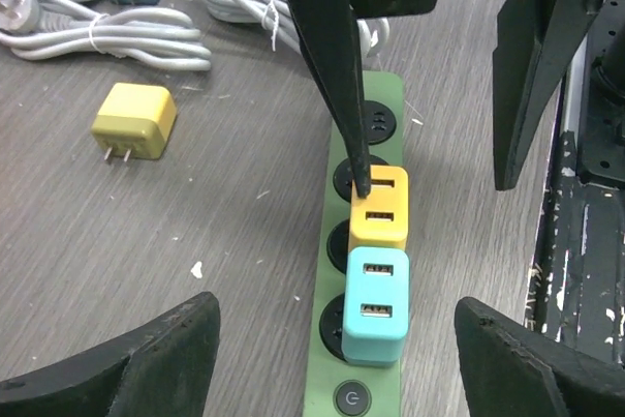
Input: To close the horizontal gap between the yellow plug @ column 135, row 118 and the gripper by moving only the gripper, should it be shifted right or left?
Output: Left
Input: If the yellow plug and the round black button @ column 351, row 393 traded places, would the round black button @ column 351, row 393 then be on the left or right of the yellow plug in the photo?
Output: Left
